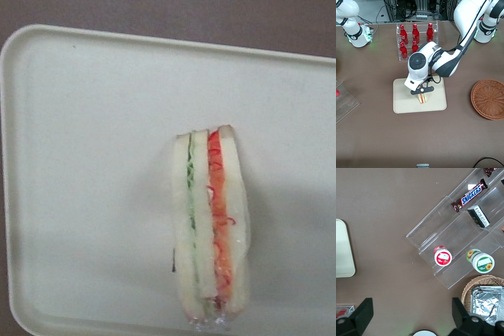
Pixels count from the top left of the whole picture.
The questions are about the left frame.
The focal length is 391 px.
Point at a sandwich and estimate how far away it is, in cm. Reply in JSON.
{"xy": [211, 227], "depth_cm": 26.7}
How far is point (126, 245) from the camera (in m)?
0.343
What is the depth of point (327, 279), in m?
0.347
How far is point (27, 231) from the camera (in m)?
0.341
